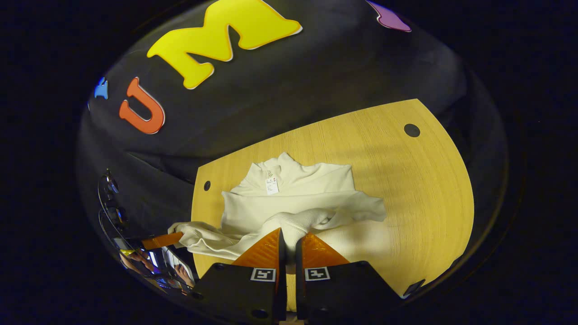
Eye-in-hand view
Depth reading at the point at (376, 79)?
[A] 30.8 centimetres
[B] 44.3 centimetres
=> [A] 30.8 centimetres
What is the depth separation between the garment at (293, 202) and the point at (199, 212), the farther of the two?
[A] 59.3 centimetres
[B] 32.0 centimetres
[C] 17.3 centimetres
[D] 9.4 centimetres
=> [C] 17.3 centimetres
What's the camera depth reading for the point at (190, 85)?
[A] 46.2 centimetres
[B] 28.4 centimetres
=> [B] 28.4 centimetres
